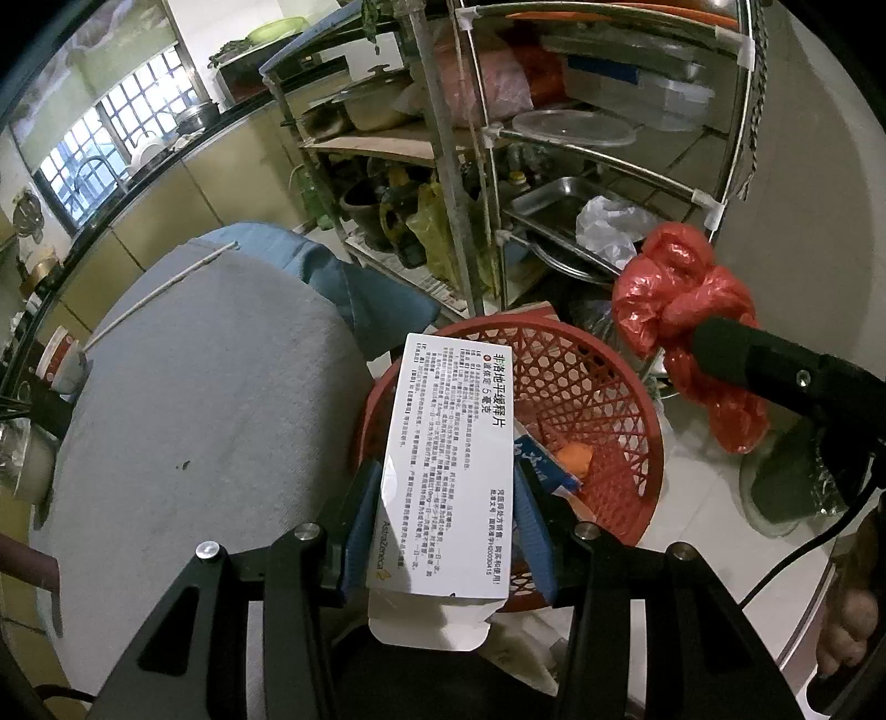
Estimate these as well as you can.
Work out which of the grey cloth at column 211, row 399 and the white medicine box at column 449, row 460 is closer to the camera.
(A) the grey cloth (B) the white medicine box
B

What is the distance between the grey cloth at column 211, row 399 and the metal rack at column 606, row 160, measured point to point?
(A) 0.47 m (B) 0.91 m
A

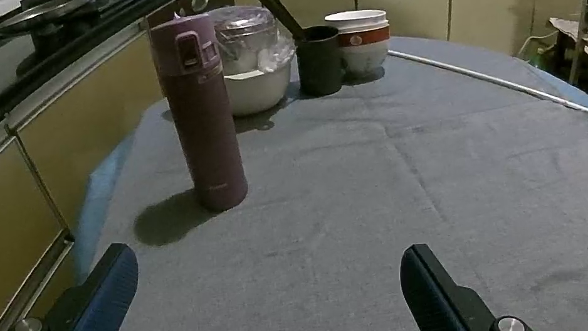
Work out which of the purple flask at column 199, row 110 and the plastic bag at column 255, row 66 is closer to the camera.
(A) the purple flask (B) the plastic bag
A

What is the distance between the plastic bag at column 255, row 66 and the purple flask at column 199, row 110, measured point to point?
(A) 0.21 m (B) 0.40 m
A

